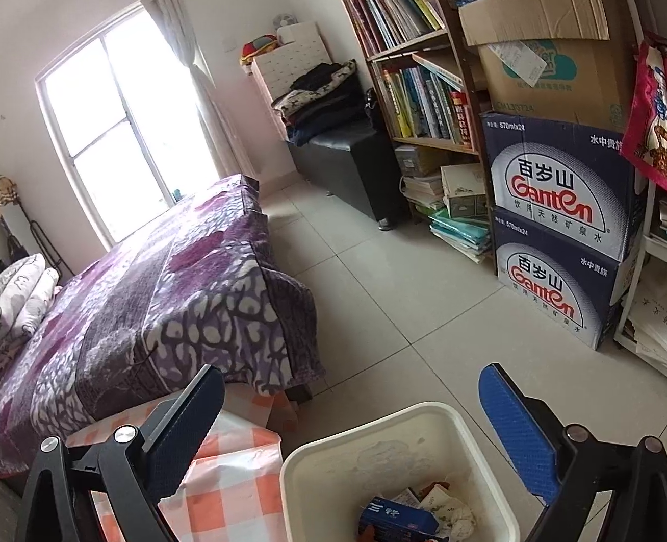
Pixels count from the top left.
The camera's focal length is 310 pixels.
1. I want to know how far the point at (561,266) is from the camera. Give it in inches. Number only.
21.0
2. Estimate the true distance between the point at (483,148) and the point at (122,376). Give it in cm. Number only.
94.4
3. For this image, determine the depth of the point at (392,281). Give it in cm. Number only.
98.9
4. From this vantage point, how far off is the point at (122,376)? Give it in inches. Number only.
20.5
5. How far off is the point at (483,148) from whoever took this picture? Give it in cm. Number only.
63.6
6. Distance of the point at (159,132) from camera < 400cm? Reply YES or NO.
YES
